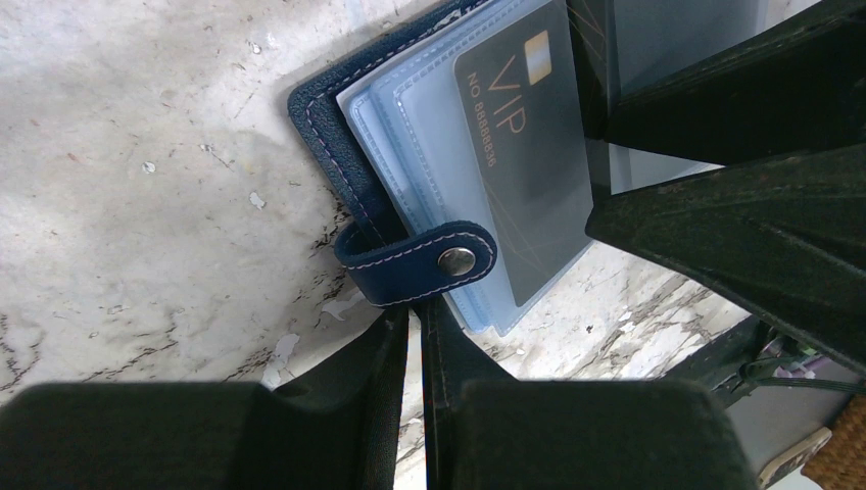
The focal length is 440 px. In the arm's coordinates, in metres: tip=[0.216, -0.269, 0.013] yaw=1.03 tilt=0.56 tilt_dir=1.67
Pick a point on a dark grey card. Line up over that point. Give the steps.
Dark grey card: pixel (515, 70)
Spot straight below the gripper: (411, 300)
Offset right in the picture ≈ 0.027 m
Offset up in the picture ≈ 0.073 m
Picture right, in the arm's axes = (cos(yaw), sin(yaw)) = (cos(1.03), sin(1.03)) = (0.515, 0.857)
Picture up, in the arm's axes = (-sin(yaw), cos(yaw)) = (-0.857, 0.515)
Move = offset right × picture right + offset up × picture up = 0.027 × (0.515, 0.857) + 0.073 × (-0.857, 0.515) = (-0.049, 0.061) m
Target = tip + move = (0.216, -0.269) + (-0.049, 0.061) = (0.167, -0.208) m
Length of the move = √((-0.049)² + 0.061²) = 0.078 m
Lined up to begin with (within 0.02 m)? 0.078 ≥ 0.02, so no
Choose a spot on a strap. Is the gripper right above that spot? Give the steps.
Strap: pixel (406, 271)
Spot straight below the gripper: (411, 300)
Offset right in the picture ≈ -0.010 m
Offset up in the picture ≈ 0.029 m
Picture right, in the arm's axes = (cos(yaw), sin(yaw)) = (cos(1.03), sin(1.03)) = (0.515, 0.857)
Picture up, in the arm's axes = (-sin(yaw), cos(yaw)) = (-0.857, 0.515)
Move = offset right × picture right + offset up × picture up = -0.010 × (0.515, 0.857) + 0.029 × (-0.857, 0.515) = (-0.030, 0.006) m
Target = tip + move = (0.216, -0.269) + (-0.030, 0.006) = (0.186, -0.263) m
Length of the move = √((-0.030)² + 0.006²) = 0.031 m
Lined up (within 0.02 m)? 0.031 ≥ 0.02, so no
